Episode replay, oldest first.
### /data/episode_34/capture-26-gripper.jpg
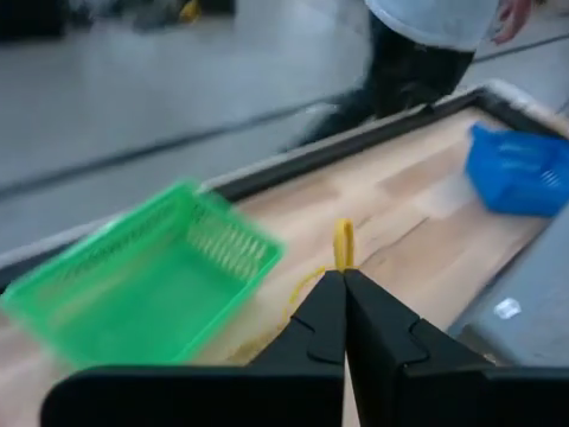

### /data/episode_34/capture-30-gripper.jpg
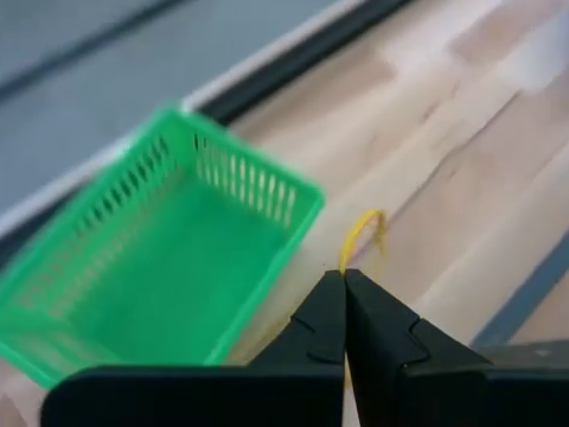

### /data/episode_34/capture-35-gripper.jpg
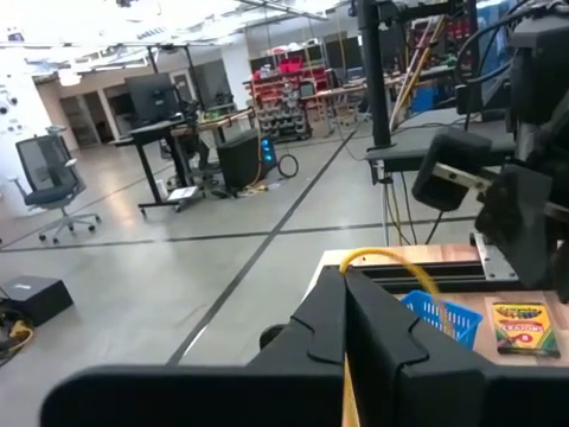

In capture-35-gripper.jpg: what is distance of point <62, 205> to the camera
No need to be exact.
406 cm.
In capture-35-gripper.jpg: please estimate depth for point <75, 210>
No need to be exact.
508 cm.
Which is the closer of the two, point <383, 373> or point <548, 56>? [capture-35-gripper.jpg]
Point <383, 373>.
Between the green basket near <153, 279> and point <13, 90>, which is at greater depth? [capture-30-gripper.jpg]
Point <13, 90>.
